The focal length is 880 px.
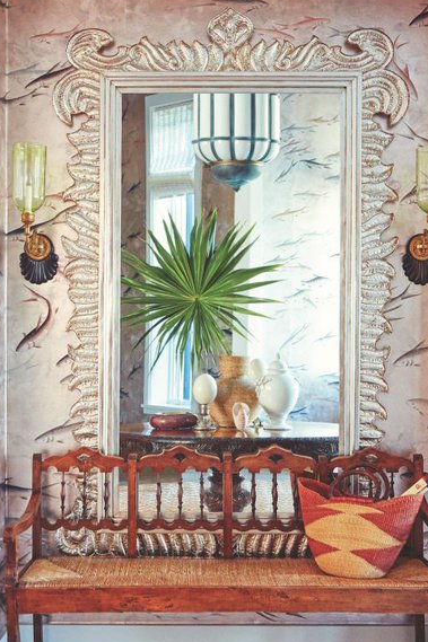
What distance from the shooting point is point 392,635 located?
11.4 feet

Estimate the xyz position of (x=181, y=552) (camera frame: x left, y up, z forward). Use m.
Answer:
(0.13, -0.91, 3.46)

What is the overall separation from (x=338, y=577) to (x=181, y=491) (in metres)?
0.68

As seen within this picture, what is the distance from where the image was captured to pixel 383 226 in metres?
3.46

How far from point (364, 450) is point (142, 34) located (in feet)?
6.09

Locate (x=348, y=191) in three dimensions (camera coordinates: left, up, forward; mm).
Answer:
(-529, 512, 3453)

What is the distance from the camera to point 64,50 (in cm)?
348

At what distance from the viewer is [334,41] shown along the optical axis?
11.4 feet

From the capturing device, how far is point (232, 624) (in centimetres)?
349

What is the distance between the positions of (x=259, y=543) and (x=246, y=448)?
1.22 ft

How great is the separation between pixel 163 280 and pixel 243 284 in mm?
320

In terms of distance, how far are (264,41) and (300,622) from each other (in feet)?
7.55

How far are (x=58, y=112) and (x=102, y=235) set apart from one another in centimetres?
52

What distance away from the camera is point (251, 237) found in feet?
11.4

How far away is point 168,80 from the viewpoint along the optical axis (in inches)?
136

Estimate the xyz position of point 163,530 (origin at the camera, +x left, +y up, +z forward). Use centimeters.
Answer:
(20, -82, 344)

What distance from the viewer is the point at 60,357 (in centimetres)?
352

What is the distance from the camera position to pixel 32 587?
2.99 m
